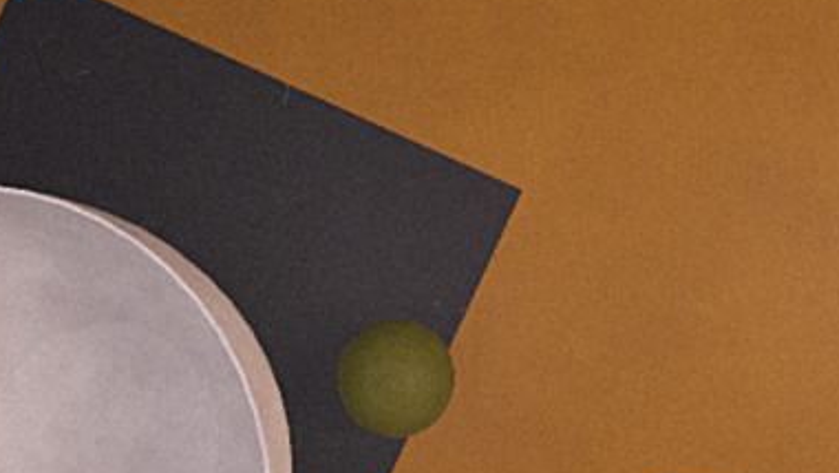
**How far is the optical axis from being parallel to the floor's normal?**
~6 degrees

